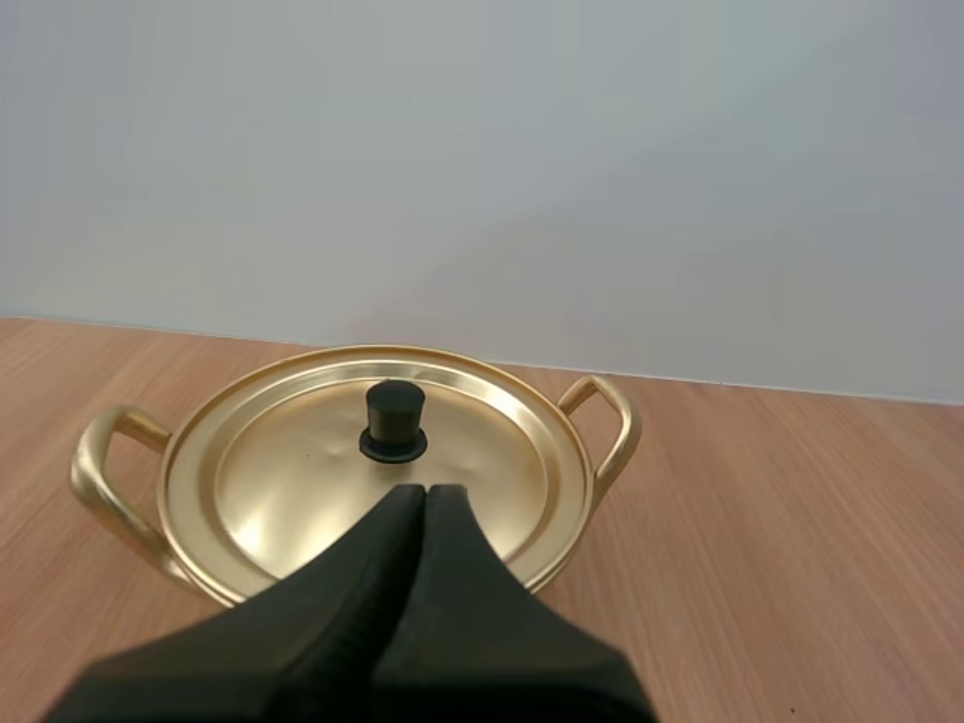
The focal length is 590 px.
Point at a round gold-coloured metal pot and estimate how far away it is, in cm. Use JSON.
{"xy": [92, 470], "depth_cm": 18.5}
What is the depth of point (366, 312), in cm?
42.9
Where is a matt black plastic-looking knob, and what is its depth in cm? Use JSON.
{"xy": [395, 420], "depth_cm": 22.4}
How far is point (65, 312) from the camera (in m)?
0.426
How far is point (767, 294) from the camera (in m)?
0.423
